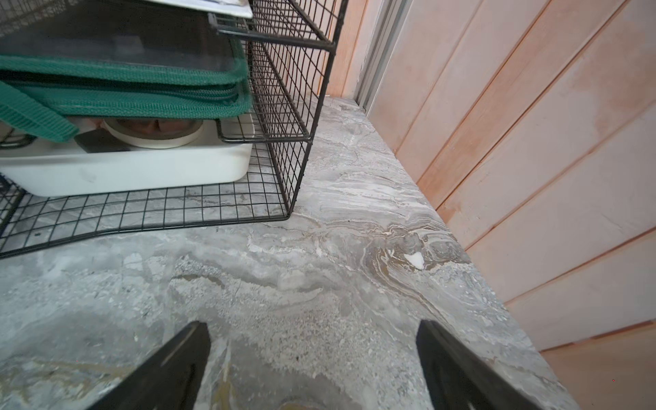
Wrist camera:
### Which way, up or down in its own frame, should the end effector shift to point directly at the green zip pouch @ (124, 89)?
Up.

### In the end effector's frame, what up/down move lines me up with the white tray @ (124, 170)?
Up by 0.028 m.

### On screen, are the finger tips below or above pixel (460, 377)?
Above.

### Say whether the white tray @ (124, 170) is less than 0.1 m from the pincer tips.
Nope.

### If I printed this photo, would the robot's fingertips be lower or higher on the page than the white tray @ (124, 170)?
Lower.

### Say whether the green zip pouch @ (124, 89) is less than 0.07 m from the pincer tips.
Nope.

